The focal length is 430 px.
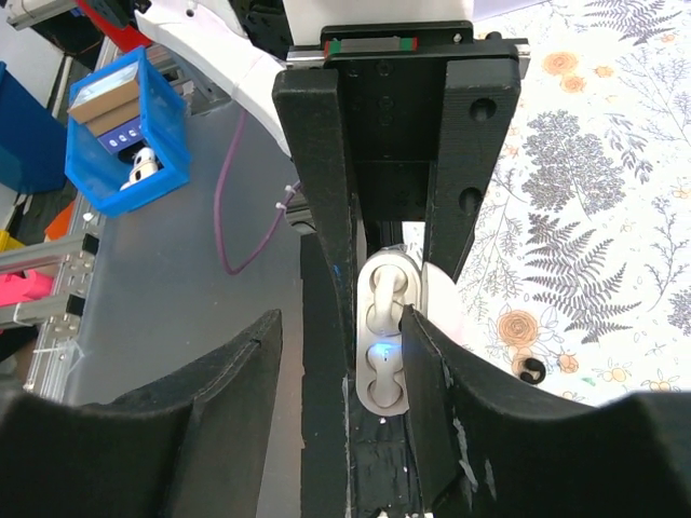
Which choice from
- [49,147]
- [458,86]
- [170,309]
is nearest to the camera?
[458,86]

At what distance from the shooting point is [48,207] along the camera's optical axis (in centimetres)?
201.2

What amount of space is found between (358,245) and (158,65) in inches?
31.32

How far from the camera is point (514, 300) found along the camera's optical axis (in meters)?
0.459

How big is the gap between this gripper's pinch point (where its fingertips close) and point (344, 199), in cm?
4.3

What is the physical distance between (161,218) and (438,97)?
0.636m

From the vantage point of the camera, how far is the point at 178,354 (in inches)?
22.61

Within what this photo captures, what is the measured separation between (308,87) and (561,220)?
1.405 ft

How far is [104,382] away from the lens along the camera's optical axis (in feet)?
1.965

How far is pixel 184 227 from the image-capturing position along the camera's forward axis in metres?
0.661

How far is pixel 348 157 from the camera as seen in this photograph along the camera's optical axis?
6.13 inches

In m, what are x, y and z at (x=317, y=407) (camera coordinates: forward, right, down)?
(0.484, -0.032, 0.164)

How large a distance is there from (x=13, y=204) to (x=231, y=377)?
2559 millimetres

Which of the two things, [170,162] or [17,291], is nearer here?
[170,162]

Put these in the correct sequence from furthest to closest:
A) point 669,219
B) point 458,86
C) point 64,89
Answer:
1. point 64,89
2. point 669,219
3. point 458,86

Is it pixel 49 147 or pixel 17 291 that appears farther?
pixel 49 147

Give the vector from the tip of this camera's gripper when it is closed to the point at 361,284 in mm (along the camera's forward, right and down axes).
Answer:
(15, 7, -11)

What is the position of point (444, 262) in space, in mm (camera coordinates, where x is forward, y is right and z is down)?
(159, 37, 0)

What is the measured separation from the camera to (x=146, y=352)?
59.4 cm

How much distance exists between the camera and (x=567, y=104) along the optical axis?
52.8 cm

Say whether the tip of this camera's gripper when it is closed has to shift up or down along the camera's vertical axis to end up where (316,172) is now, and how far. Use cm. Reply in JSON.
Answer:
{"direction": "up", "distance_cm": 5.2}

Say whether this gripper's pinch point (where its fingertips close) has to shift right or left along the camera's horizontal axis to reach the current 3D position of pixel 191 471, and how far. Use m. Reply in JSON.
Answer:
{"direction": "left", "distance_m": 0.022}

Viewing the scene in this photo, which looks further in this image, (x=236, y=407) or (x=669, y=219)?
(x=669, y=219)

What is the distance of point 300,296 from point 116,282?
328 millimetres

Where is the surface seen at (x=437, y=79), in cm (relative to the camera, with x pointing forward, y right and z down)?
(13.6, 3.0, -6.0)

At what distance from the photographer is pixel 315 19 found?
0.138 metres
